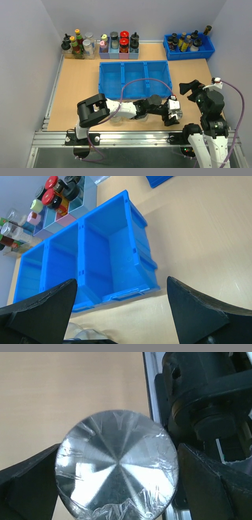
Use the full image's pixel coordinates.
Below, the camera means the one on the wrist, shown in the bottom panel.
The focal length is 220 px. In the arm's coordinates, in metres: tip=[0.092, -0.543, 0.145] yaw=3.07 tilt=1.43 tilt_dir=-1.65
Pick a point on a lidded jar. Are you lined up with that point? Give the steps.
Lidded jar: at (117, 471)
Where the gripper would land if lowered straight down: (121, 447)
Gap right in the image: about -0.002 m
Gap up in the image: about -0.028 m
Image right, in the arm's axes = (cos(yaw), sin(yaw)) = (cos(3.07), sin(3.07)) = (-0.997, 0.072)
Image up, in the arm's axes = (-sin(yaw), cos(yaw)) = (-0.072, -0.997)
Move = gap right * image right + gap up * image up = -0.002 * (-0.997, 0.072) + (-0.028) * (-0.072, -0.997) = (0.004, 0.028) m
Target = tip + move = (0.092, -0.543) + (0.004, 0.028) = (0.096, -0.515) m
Length of the move = sqrt(0.004^2 + 0.028^2) = 0.028 m
Lined up (within 0.02 m)? 0.028 >= 0.02, so no
